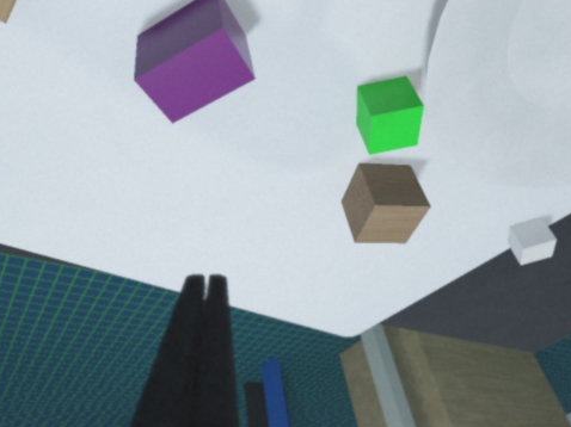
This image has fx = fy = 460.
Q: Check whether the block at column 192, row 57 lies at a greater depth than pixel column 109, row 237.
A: No
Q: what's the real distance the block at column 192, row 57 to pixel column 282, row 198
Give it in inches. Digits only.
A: 6.5
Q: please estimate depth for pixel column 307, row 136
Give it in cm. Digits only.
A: 31.2
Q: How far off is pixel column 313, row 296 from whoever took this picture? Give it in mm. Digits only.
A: 481
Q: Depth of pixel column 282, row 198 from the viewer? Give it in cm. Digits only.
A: 35.6
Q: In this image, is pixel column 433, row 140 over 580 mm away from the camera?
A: No
